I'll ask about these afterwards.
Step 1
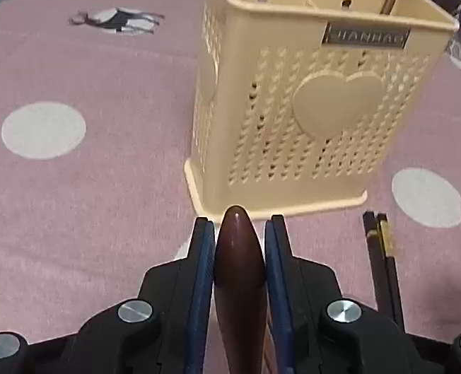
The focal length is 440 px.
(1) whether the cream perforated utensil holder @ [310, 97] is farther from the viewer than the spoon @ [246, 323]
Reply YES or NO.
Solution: YES
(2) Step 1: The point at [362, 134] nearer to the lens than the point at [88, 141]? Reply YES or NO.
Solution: YES
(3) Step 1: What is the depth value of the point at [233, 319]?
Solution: roughly 12.0 centimetres
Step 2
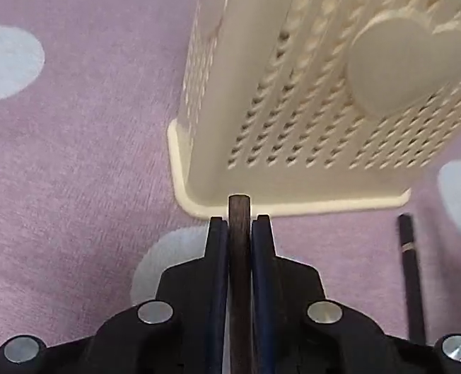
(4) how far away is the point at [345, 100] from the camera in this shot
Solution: roughly 14.9 centimetres
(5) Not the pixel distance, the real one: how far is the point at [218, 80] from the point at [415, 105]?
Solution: roughly 8.1 centimetres
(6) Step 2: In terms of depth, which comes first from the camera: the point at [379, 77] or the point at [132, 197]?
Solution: the point at [379, 77]
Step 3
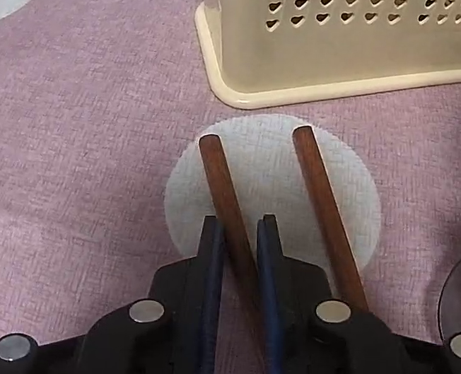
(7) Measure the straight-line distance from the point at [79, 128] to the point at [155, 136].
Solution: roughly 2.8 centimetres
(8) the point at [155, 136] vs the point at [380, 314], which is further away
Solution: the point at [155, 136]
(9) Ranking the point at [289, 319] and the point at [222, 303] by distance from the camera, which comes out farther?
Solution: the point at [222, 303]
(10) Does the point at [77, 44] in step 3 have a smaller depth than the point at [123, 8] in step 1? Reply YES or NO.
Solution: YES
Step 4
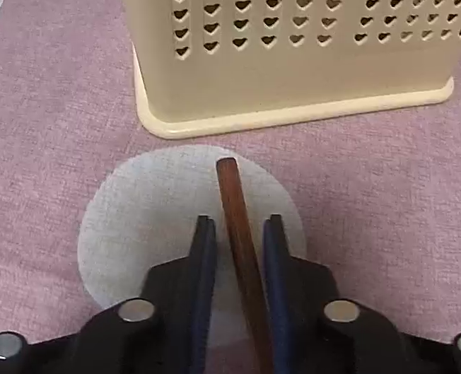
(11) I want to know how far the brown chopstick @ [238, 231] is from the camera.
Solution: roughly 13.1 centimetres
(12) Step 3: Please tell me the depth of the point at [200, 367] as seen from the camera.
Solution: roughly 7.2 centimetres
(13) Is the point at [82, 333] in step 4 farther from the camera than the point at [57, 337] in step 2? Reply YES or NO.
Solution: NO
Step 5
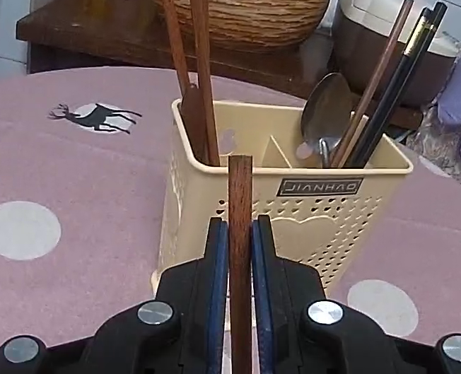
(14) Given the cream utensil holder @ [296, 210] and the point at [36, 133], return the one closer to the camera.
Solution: the cream utensil holder @ [296, 210]
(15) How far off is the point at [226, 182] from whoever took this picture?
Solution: roughly 21.4 centimetres
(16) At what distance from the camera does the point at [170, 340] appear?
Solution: roughly 8.1 centimetres
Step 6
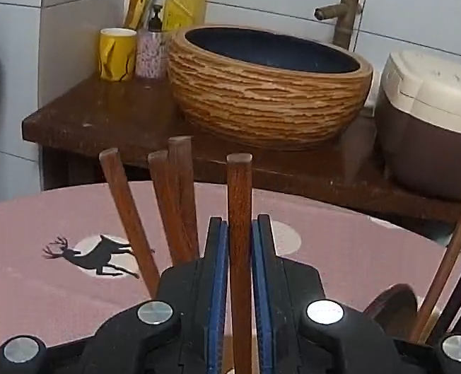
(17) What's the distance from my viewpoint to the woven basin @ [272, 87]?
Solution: roughly 62.3 centimetres
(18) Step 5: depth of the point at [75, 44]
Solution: roughly 70.8 centimetres
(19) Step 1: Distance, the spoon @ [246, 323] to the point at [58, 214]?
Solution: roughly 18.8 centimetres
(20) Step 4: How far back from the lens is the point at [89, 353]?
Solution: roughly 7.0 centimetres
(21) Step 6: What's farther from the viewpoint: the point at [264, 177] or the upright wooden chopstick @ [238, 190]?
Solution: the point at [264, 177]
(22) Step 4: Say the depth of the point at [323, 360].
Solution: roughly 7.4 centimetres
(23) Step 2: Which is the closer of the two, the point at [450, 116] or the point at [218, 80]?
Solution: the point at [218, 80]
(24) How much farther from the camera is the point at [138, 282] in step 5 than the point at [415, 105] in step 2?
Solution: 17.0 centimetres
